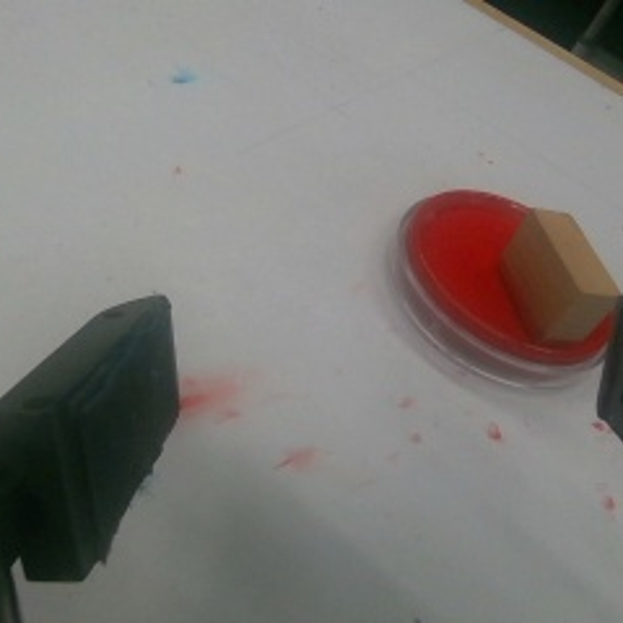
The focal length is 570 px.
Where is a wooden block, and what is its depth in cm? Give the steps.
Position in the image: (556, 276)
Opposite edges: (521, 223), (590, 334)
Apparent size = sqrt((590 - 521)^2 + (334 - 223)^2) = 131 px
True size ≈ 3.9 cm
Depth = focal length * true size / apparent size = 570 * 3.9 / 131 = 17.0 cm
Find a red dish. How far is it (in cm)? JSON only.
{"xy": [471, 255], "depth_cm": 18.5}
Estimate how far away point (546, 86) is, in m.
0.35
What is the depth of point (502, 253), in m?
0.19
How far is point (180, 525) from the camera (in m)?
0.12
